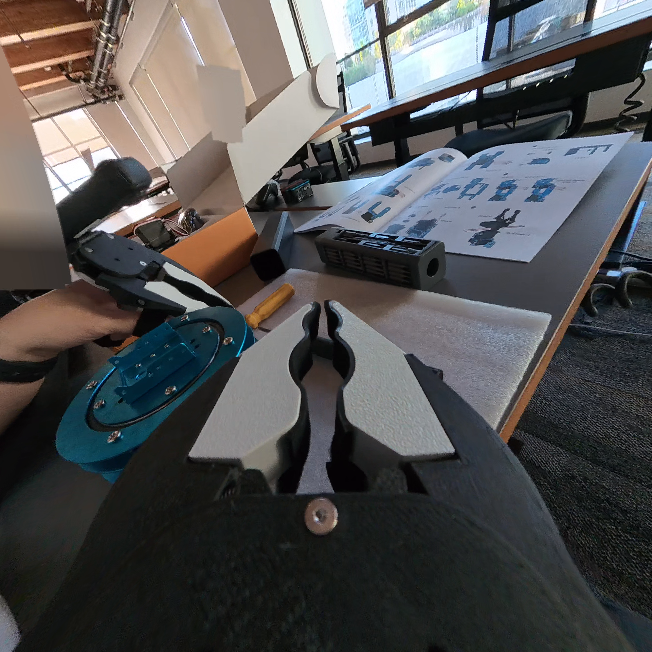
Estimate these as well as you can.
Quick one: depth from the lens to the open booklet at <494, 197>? 34.9 centimeters or so.
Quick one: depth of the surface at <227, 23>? 379.6 centimeters or so.
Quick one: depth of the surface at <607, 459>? 67.6 centimeters or so.
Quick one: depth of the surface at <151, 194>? 241.3 centimeters or so.
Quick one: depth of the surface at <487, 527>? 5.2 centimeters or so.
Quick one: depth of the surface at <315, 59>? 359.6 centimeters or so.
